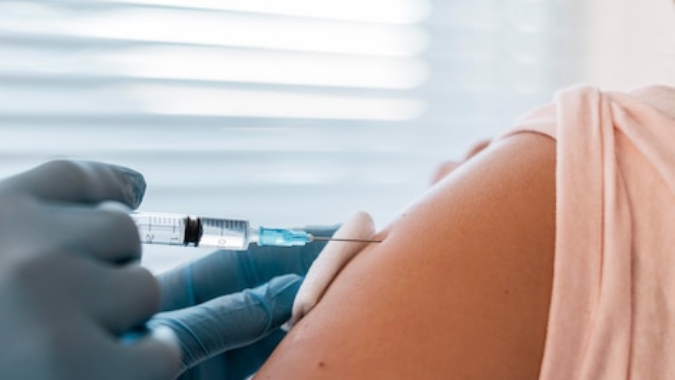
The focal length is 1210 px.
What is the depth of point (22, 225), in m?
0.345
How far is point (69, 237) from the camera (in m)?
0.348
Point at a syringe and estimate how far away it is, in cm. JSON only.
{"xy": [217, 231], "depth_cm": 40.1}
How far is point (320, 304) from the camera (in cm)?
35.6
